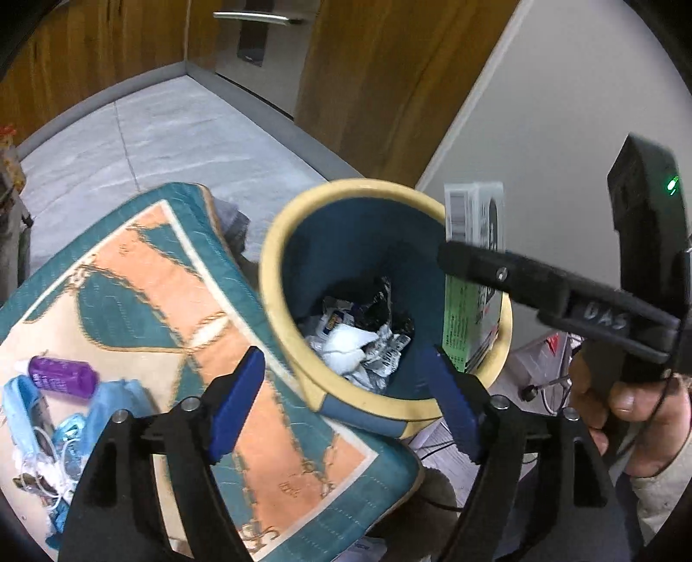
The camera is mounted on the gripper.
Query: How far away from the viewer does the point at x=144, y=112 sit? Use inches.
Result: ~27.1in.
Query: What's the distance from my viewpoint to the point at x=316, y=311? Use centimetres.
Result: ~44.7cm.
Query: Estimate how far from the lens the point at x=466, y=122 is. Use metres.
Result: ~0.250m.
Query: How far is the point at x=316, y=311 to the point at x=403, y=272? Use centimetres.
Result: ~16.1cm.
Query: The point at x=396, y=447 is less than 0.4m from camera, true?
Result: Yes.
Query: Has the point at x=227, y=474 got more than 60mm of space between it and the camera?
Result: Yes.
